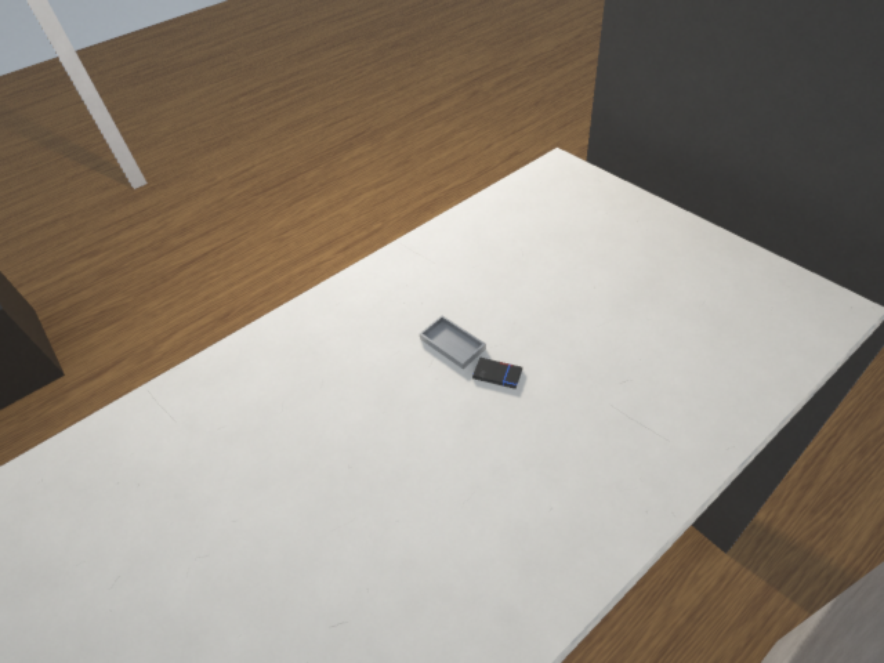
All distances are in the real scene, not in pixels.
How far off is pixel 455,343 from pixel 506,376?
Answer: ~0.082 m
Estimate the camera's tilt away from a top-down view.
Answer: ~42 degrees
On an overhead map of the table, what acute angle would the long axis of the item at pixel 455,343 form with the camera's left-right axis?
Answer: ~44 degrees
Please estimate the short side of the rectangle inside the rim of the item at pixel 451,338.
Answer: ~0.036 m
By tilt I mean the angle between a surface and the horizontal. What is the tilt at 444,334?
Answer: ~1 degree
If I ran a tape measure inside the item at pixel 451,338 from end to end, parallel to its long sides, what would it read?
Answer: ~0.069 m
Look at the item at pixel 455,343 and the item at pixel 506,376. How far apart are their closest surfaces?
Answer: ~0.006 m
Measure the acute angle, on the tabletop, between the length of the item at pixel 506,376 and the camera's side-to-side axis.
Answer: ~20 degrees
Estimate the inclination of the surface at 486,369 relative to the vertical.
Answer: ~90 degrees
